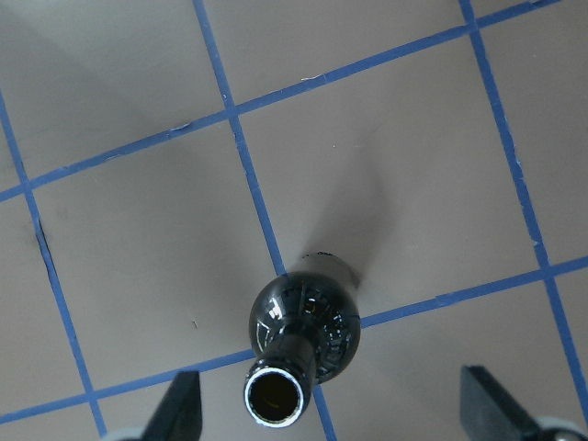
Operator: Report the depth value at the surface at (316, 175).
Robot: About 41.7 cm from the camera.
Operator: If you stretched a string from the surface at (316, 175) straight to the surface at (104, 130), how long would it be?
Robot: Estimated: 22.8 cm.
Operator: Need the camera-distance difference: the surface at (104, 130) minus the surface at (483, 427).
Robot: About 31.7 cm further away.
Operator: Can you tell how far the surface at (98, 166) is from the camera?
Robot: 44.6 cm from the camera.
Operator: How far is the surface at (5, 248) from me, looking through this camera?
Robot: It's 46.4 cm away.
